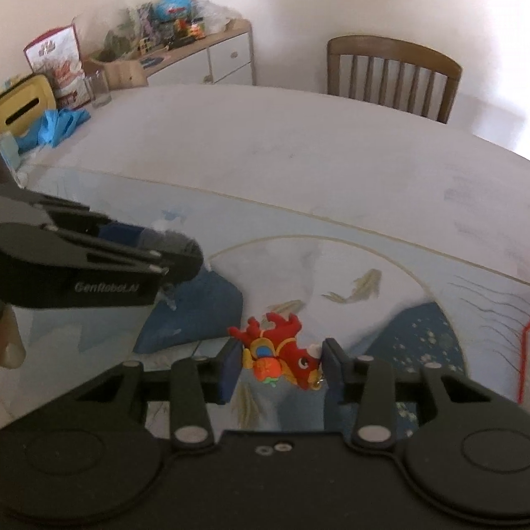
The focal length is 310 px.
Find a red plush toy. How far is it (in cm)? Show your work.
Pixel: (273, 354)
Endpoints: (274, 312), (275, 383)
Span in pixels = √((275 − 274)² + (383 − 312)²) = 71 px
Actual span ≈ 3.5 cm
Depth = focal length × actual span ÷ span in pixels = 310 × 3.5 ÷ 71 = 15.3 cm
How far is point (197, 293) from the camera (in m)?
0.239
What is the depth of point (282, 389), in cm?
19.2
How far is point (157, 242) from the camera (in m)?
0.203
